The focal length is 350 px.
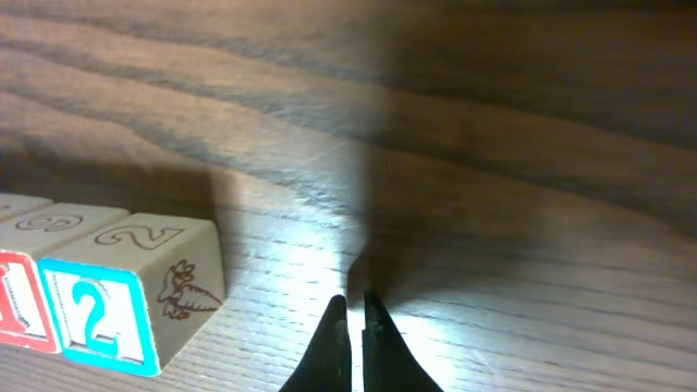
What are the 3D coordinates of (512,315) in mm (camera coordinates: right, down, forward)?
(43, 31, 91)

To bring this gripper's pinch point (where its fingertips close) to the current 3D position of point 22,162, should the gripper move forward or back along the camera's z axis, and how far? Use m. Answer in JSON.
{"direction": "forward", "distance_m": 0.020}

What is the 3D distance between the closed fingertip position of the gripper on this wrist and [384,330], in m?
0.026

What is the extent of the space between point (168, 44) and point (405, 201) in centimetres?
7.3

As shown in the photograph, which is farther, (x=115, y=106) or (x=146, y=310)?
(x=115, y=106)

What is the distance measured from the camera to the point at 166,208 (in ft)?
0.349

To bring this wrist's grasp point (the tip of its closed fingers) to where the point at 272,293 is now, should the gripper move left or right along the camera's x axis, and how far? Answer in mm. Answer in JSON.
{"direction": "left", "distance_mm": 22}

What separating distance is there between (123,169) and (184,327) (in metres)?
0.051

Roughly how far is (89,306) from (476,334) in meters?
0.098

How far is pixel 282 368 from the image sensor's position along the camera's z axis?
0.115 meters

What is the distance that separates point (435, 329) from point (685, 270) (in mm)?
58

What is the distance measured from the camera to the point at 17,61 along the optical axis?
0.337 ft

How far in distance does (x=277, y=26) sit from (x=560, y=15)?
0.198 feet

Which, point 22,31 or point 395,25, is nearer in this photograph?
point 395,25

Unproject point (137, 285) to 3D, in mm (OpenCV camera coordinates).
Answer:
(-46, 20, 78)

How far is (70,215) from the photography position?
0.105 metres

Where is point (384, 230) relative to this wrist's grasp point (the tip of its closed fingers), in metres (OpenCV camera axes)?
(0.011, -0.025, -0.003)

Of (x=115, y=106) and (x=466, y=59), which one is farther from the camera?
(x=115, y=106)

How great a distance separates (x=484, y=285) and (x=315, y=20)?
7.7 centimetres

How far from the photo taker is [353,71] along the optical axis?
0.269 feet

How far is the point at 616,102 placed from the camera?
0.236 ft

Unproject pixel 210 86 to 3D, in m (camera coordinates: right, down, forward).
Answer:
(-0.035, -0.028, 0.091)

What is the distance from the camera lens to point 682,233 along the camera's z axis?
0.250 feet

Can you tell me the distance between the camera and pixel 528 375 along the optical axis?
9.5 centimetres

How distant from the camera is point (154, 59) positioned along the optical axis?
93mm
